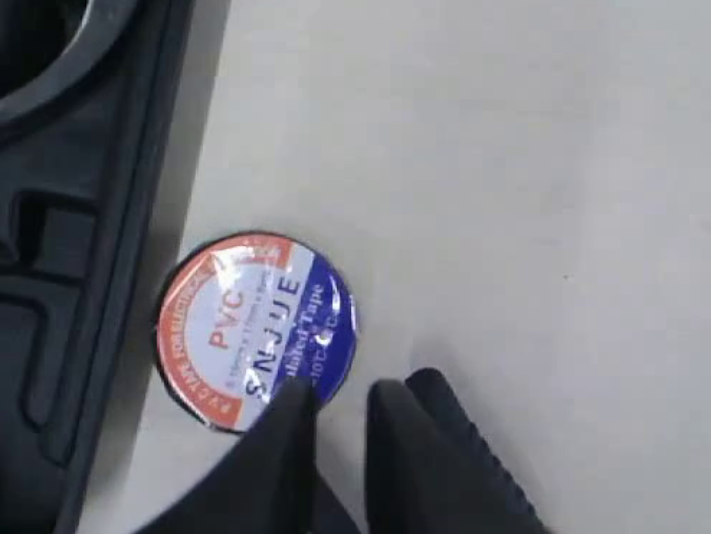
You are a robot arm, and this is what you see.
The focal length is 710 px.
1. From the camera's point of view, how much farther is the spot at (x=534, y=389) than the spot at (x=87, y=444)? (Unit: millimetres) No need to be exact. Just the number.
47
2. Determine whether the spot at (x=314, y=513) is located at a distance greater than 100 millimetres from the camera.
yep
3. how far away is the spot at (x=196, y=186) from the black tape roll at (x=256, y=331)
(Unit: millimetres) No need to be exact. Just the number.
47
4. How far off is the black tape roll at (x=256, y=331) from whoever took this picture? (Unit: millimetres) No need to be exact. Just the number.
180
